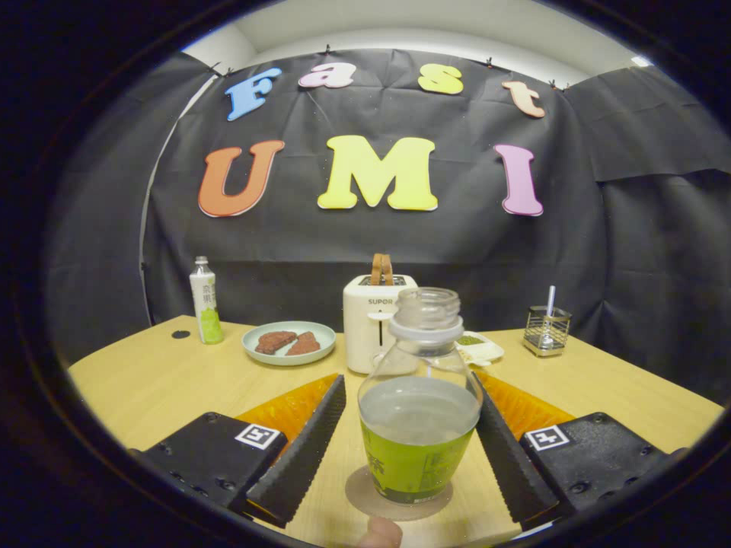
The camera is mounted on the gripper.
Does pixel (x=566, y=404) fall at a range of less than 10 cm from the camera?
no
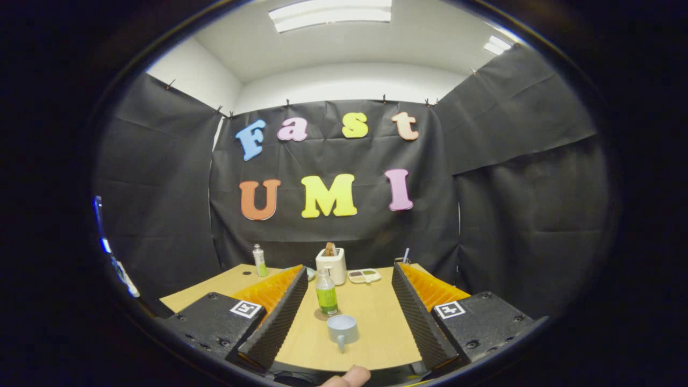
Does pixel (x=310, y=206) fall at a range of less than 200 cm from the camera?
yes
